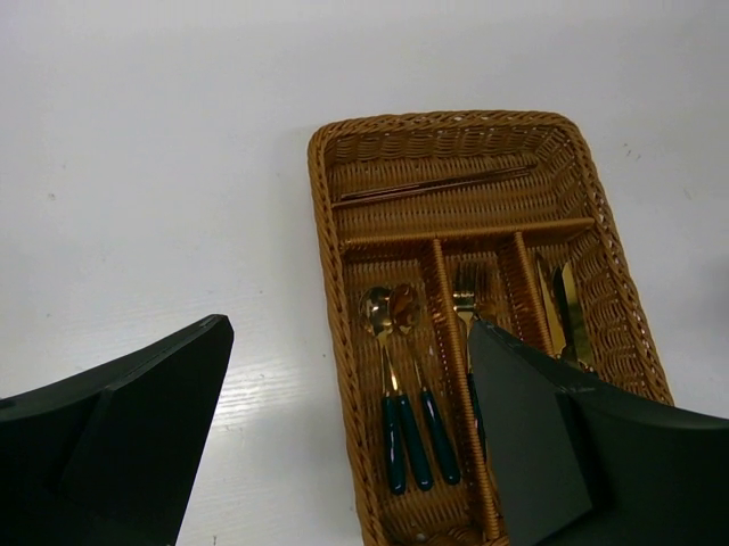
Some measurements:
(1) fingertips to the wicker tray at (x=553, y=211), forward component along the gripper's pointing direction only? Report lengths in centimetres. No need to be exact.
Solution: I'd say 29cm.
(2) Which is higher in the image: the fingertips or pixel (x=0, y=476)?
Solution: The fingertips are higher in the image.
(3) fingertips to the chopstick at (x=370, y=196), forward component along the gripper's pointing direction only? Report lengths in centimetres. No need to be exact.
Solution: I'd say 28cm.
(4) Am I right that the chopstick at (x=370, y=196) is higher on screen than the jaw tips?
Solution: Yes.
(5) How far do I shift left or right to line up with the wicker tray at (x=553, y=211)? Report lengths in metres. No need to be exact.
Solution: From here, 0.21m to the right.
